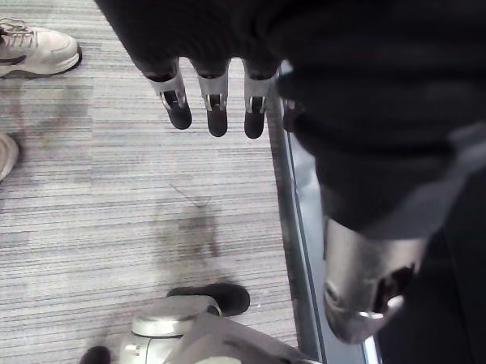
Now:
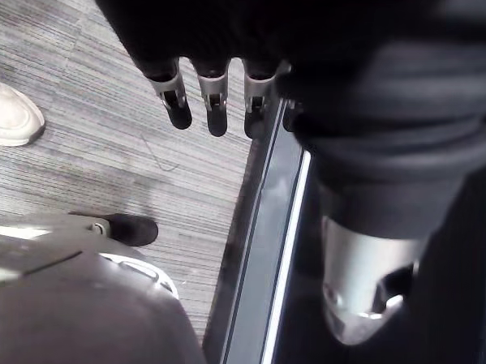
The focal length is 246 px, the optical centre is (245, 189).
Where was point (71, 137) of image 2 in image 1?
[115, 209]
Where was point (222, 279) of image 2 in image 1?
[295, 291]
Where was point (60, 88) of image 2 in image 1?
[93, 173]
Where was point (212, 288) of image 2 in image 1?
[288, 303]
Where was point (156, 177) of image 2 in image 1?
[196, 216]
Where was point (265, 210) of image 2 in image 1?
[308, 207]
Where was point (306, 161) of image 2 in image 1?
hidden
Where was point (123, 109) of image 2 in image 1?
[148, 168]
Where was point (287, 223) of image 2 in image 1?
hidden
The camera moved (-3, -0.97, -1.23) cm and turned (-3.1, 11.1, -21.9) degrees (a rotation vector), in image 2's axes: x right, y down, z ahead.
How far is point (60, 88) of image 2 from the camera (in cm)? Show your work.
Match in image 1: (93, 173)
Lens distortion: small
With the camera's turn undone = (93, 173) rotated by (3.1, -11.1, 21.9) degrees = (40, 81)
Disparity in x = 40 - 60 = -20 px
Pixels from centre = 40 - 245 = -205 px
Depth = (focal length * move right - pixels from centre * move ahead) / disparity = (246 * (-3) - (-205) * (-1.23)) / (-20) = (-738 - 252.15) / (-20) = -990.15 / (-20) = 49.5 cm
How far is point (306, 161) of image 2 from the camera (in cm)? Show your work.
Match in image 1: hidden, so can't triangulate
Estimated depth ~ 56.0 cm
